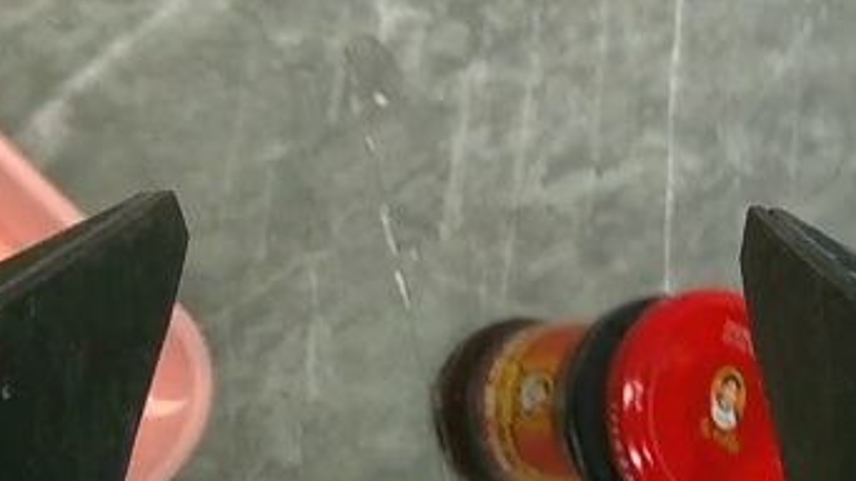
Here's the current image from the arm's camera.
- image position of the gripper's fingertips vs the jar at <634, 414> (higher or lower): Higher
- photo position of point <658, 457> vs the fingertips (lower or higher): Lower
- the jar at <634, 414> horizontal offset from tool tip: 4.0 centimeters to the right
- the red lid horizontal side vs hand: Right
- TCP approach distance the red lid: 2.0 centimeters
